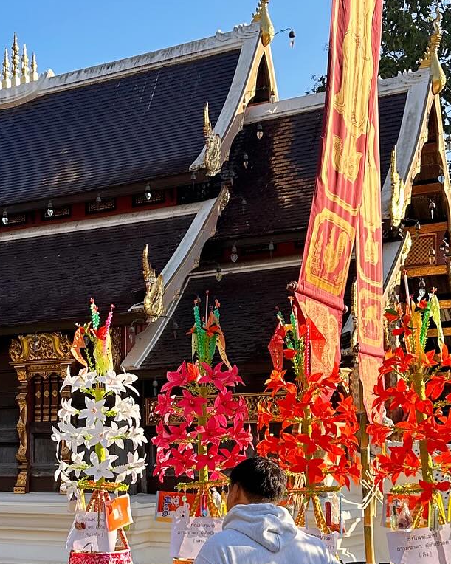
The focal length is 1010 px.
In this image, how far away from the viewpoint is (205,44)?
16368 millimetres

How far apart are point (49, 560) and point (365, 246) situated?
28.4 ft

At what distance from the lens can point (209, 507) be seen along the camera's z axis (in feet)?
17.3

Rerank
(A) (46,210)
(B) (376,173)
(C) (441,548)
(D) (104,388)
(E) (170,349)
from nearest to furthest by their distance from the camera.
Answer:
(C) (441,548) → (D) (104,388) → (B) (376,173) → (E) (170,349) → (A) (46,210)

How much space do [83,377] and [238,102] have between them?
1028cm

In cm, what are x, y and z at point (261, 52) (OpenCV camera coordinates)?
(53, -345, 1572)

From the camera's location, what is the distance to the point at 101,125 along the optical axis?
16.4 m

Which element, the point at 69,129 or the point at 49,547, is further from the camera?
the point at 69,129

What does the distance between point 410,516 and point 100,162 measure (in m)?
11.8

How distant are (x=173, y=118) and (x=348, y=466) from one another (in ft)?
37.4

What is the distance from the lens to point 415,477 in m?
4.81

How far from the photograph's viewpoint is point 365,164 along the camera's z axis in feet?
19.8

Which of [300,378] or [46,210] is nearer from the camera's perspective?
[300,378]

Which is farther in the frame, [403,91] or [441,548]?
[403,91]

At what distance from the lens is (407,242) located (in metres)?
14.4

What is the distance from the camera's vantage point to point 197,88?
1593 centimetres

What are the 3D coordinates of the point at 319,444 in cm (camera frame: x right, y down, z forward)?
(44, 76, 477)

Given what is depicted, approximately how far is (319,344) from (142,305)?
7.46 m

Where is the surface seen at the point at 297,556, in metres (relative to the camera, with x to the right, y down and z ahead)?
(0.24, 0.91, 3.33)

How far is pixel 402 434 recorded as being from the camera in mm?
4567

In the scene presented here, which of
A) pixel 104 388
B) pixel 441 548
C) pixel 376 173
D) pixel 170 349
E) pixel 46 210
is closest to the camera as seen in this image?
pixel 441 548

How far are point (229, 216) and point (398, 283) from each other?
102 inches

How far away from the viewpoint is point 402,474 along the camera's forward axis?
4559 mm
